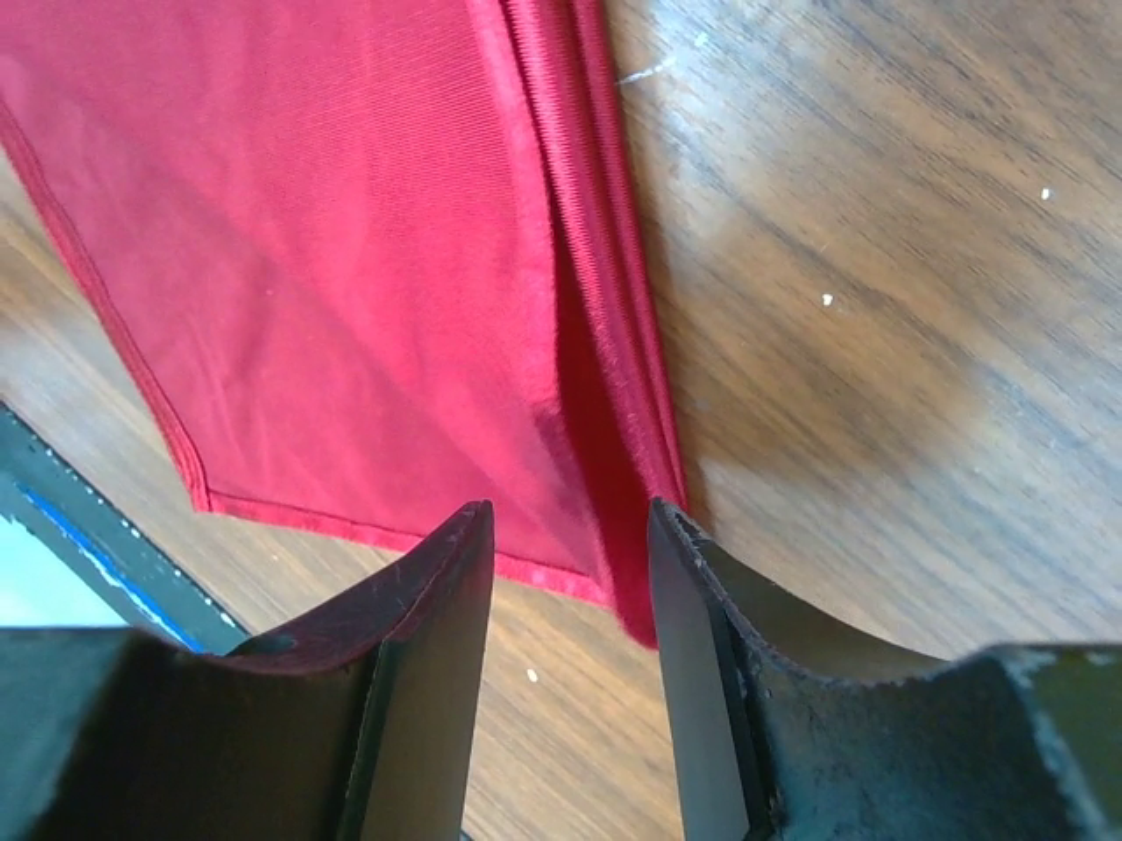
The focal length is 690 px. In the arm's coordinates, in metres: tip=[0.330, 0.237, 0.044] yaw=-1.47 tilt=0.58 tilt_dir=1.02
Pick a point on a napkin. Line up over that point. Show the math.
Napkin: at (316, 261)
Spot straight below the gripper: (603, 473)
Gap right in the image ~ -0.093 m
Gap up in the image ~ 0.036 m
Image right, in the arm's axes = (cos(yaw), sin(yaw)) = (cos(-1.47), sin(-1.47)) = (0.101, -0.995)
Image up, in the arm's axes = (-sin(yaw), cos(yaw)) = (0.995, 0.101)
Move = gap right * image right + gap up * image up = -0.093 * (0.101, -0.995) + 0.036 * (0.995, 0.101) = (0.026, 0.096) m
Goal = tip + move = (0.330, 0.237) + (0.026, 0.096) = (0.356, 0.333) m
Length of the move = sqrt(0.026**2 + 0.096**2) = 0.099 m
Already lined up (within 0.02 m)? 0.099 >= 0.02, so no
